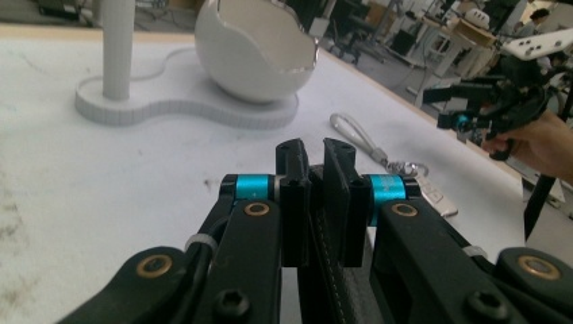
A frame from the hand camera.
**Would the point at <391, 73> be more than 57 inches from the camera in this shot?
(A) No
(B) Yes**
B

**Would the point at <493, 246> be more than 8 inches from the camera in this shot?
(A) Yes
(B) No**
A

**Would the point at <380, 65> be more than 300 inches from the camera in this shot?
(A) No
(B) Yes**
A

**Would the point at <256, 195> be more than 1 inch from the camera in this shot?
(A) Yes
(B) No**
A

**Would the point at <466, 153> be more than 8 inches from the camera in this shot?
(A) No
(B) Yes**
B

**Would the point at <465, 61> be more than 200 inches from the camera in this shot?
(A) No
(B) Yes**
A

